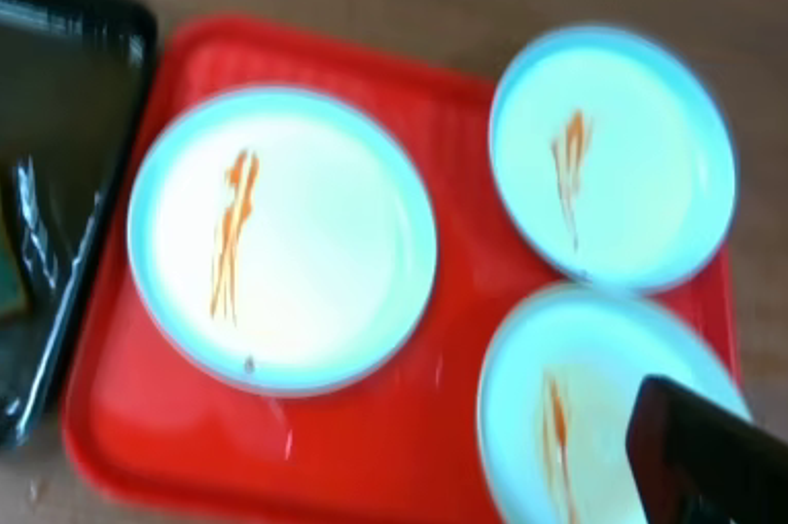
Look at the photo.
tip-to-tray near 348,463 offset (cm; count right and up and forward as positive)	(+2.9, -23.4, +19.2)
